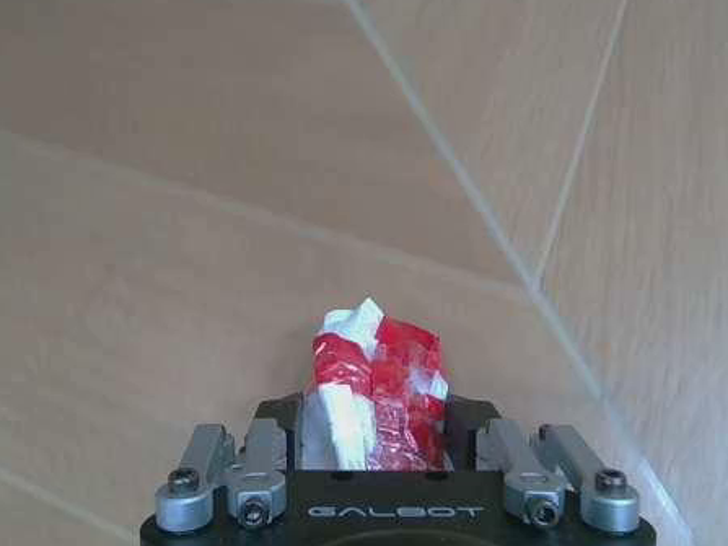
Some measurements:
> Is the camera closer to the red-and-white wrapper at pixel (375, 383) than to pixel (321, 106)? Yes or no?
Yes.
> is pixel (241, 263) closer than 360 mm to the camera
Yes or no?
Yes.
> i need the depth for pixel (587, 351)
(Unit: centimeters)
That's 25.2 cm.
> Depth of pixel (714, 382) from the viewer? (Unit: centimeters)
Around 24.2 cm.
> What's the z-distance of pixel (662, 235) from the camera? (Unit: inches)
Its depth is about 10.7 in.
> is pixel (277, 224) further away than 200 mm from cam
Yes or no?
Yes.
